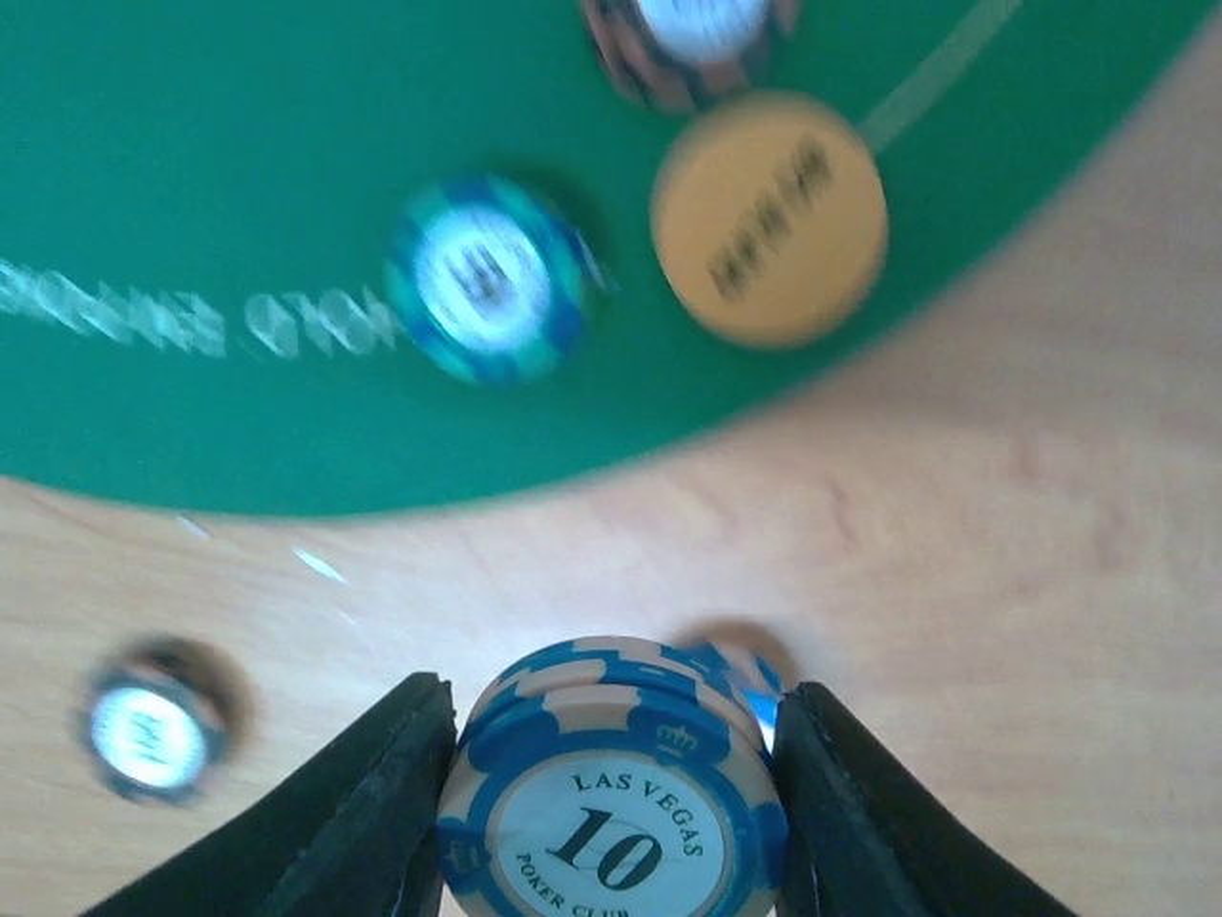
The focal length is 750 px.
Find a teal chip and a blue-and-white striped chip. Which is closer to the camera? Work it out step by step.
Teal chip: pixel (489, 272), depth ~ 15.8 cm
Blue-and-white striped chip: pixel (604, 797), depth ~ 8.2 cm
Comparison: 8.2 < 15.8
Closer to the camera: blue-and-white striped chip
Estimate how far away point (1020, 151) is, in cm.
15.7
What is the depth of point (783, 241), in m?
0.161
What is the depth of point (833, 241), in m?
0.160
